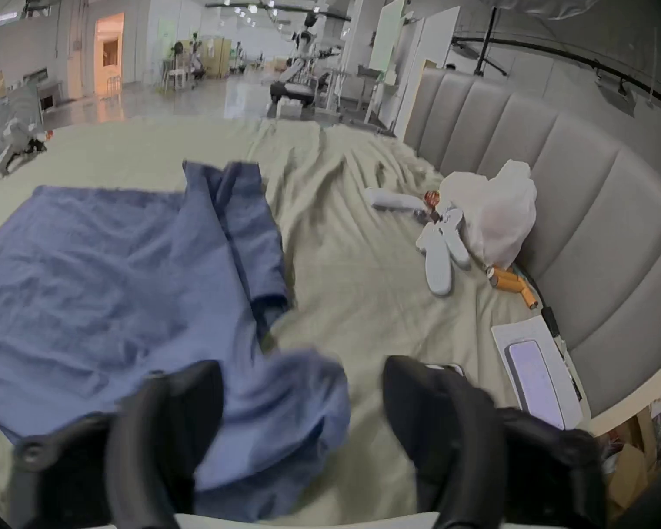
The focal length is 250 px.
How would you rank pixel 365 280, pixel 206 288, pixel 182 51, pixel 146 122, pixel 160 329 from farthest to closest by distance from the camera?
1. pixel 182 51
2. pixel 146 122
3. pixel 365 280
4. pixel 206 288
5. pixel 160 329

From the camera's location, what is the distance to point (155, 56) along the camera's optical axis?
354.9cm

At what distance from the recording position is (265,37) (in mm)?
4365

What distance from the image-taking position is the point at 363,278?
0.336 metres

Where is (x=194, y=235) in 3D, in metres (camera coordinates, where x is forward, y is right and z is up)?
(0.307, -0.189, 0.039)

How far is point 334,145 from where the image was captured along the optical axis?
2.274 feet

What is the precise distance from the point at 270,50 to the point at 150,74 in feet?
10.386

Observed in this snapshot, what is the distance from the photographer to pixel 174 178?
0.405 meters

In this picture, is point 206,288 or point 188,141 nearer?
point 206,288

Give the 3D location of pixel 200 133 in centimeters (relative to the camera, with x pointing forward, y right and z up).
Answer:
(60.3, -38.5, 39.3)

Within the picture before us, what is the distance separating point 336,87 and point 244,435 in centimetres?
487.3

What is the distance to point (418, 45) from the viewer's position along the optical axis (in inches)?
84.11

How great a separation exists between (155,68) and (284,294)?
7217mm

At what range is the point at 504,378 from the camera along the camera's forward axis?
0.260 meters

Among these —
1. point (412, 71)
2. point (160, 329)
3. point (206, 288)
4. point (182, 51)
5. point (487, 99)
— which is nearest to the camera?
point (160, 329)

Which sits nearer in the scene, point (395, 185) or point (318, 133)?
point (395, 185)

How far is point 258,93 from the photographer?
393.5 centimetres

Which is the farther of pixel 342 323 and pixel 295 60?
pixel 295 60

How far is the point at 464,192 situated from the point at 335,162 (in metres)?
0.317

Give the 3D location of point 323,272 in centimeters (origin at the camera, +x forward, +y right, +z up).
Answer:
(32.7, -0.9, -1.1)

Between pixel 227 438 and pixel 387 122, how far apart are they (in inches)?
154.13

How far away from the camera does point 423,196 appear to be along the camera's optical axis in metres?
0.565

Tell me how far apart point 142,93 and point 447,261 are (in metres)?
6.307
